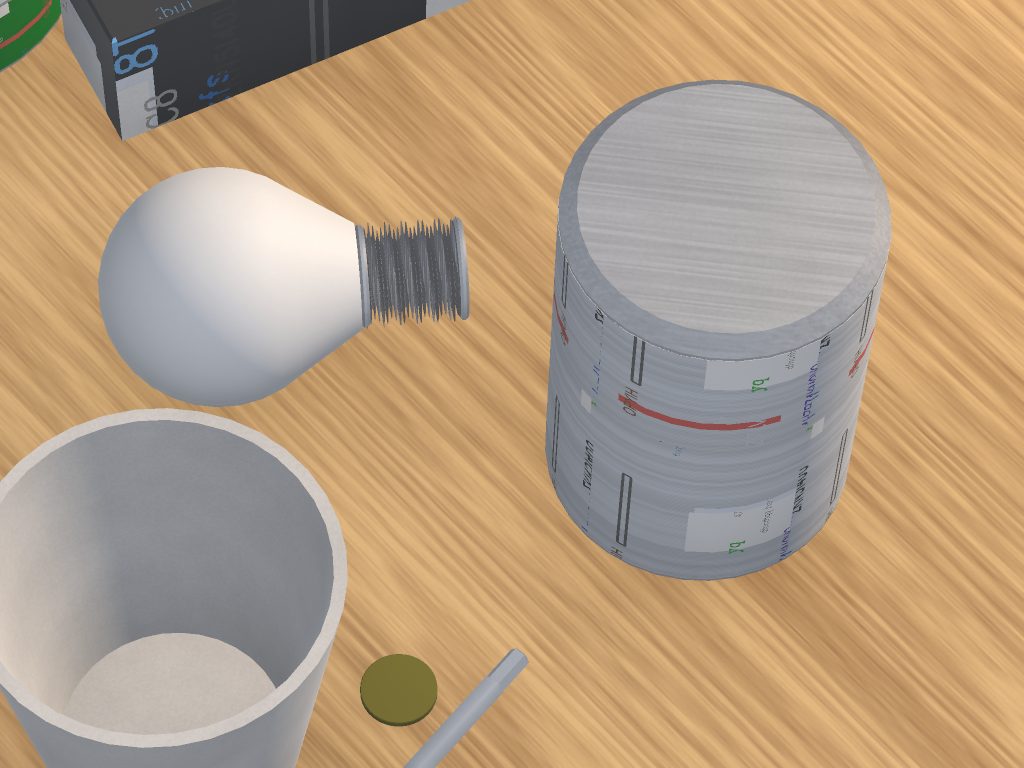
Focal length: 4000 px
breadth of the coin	1.8 cm
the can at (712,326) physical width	7.2 cm
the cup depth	93.2 cm
